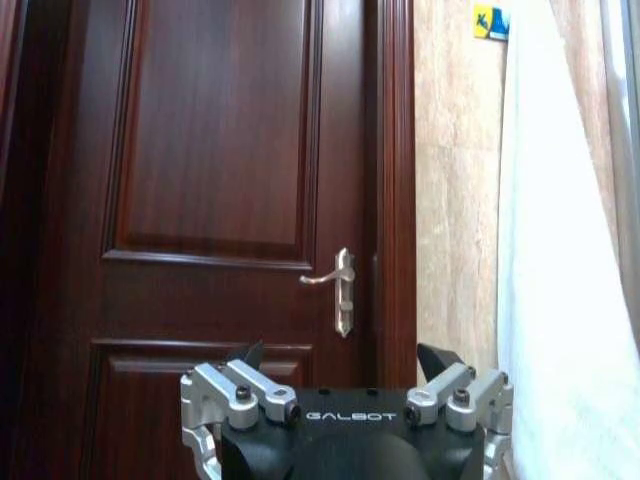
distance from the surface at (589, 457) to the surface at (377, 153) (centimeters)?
64.5 centimeters

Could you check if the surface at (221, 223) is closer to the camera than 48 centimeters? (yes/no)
no

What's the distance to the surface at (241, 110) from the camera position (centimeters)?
Roughly 73.1 centimeters.

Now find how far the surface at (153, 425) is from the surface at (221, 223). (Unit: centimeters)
That's roughly 32.9 centimeters.

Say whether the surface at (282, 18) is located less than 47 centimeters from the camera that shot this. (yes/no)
no

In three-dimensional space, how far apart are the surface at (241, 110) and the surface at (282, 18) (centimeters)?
The distance is about 20.4 centimeters.

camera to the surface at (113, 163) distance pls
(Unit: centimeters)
It's roughly 66.7 centimeters from the lens.

